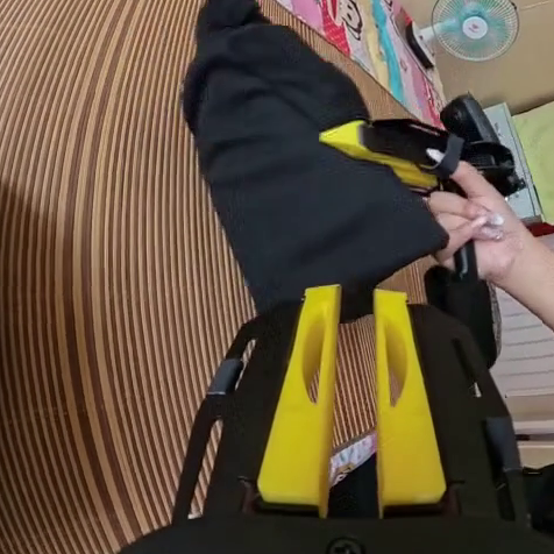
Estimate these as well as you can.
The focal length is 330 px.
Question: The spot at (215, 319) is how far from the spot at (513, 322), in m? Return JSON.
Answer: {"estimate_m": 2.833}

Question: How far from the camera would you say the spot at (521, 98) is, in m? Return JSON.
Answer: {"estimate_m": 1.820}

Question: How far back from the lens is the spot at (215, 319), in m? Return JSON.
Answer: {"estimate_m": 0.375}

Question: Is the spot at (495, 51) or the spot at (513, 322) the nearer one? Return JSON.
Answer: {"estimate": "spot at (495, 51)"}

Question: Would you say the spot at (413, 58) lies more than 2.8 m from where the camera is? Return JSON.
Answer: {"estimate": false}

